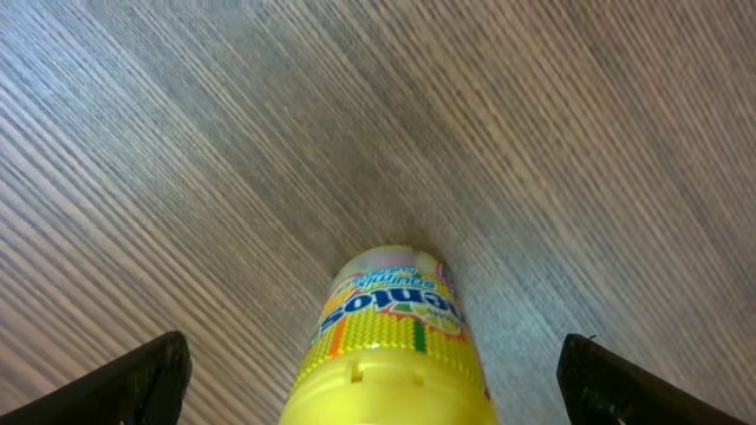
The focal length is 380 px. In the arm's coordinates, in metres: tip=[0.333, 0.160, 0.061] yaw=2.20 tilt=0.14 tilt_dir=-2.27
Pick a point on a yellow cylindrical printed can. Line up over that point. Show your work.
Yellow cylindrical printed can: pixel (392, 372)
Going straight down, the gripper lands at: (373, 347)
Error right in the image ≈ 0.004 m
Error up in the image ≈ -0.003 m
Image right, in the arm's axes = (cos(yaw), sin(yaw)) = (cos(2.20), sin(2.20)) = (-0.589, 0.808)
Image up, in the arm's axes = (-sin(yaw), cos(yaw)) = (-0.808, -0.589)
Move = error right * image right + error up * image up = 0.004 * (-0.589, 0.808) + (-0.003) * (-0.808, -0.589) = (0.000, 0.005) m
Goal = tip + move = (0.333, 0.160) + (0.000, 0.005) = (0.333, 0.165) m
Distance to move = sqrt(0.000^2 + 0.005^2) = 0.005 m
Already lined up (within 0.02 m)? 0.005 < 0.02, so yes
